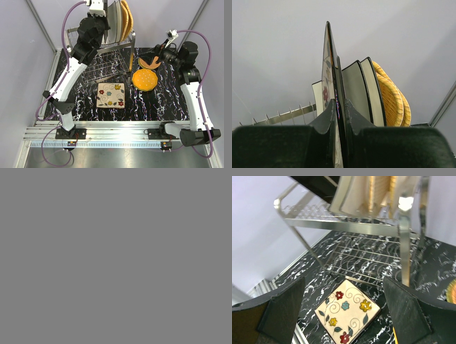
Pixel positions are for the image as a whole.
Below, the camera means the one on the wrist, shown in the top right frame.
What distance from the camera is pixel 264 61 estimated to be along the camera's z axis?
437mm

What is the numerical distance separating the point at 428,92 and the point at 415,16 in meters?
0.412

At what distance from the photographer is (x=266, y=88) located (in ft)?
1.618

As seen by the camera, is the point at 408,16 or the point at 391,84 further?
the point at 408,16

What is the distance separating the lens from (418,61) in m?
0.565

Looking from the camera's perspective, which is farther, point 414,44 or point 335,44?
point 414,44

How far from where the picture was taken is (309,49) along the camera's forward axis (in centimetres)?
44.4

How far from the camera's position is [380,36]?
0.471 metres

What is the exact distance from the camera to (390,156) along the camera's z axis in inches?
1.32

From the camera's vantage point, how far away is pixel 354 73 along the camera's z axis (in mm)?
248

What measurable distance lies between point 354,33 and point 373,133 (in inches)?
17.58

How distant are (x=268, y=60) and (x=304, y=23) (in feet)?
0.542

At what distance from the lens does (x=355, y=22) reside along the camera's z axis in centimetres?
42.6

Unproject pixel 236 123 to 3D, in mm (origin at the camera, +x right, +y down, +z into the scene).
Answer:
(-449, 159, 562)

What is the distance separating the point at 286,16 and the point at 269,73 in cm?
19.7

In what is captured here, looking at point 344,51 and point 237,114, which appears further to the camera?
point 237,114

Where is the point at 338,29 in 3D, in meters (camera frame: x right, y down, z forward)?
(-0.018, -0.175, 0.429)
